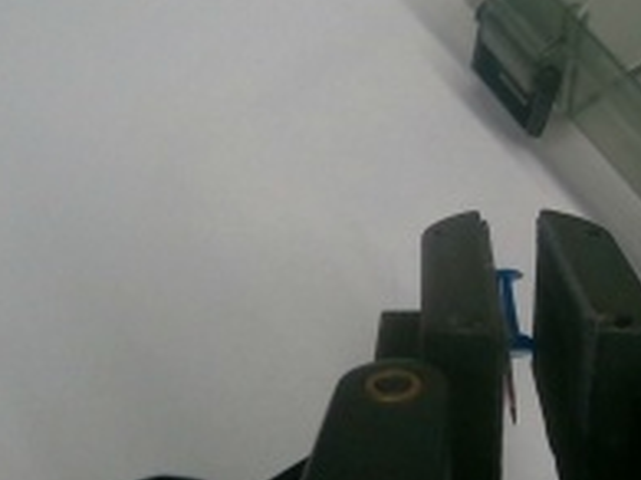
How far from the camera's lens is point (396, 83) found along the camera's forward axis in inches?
7.64

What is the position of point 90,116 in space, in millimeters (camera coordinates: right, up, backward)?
(-63, 34, -213)

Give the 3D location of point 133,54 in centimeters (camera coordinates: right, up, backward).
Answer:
(-5.3, 5.4, -21.8)

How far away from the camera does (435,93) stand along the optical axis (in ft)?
0.62

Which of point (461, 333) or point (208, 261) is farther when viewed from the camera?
point (208, 261)

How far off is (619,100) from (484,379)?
90mm

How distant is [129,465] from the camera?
6.79 inches

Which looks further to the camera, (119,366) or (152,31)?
(152,31)

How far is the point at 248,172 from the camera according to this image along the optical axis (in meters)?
0.19

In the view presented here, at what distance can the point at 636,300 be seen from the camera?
75mm

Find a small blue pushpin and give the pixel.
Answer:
[507, 297]

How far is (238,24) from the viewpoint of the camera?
214 mm

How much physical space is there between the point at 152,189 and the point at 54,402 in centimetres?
5.8

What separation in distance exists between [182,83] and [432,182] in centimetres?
7.8

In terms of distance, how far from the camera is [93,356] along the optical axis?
0.607 ft

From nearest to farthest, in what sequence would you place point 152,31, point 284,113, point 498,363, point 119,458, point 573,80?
1. point 498,363
2. point 573,80
3. point 119,458
4. point 284,113
5. point 152,31

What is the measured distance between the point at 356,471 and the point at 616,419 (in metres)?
0.03

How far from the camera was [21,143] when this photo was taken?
21.5 cm
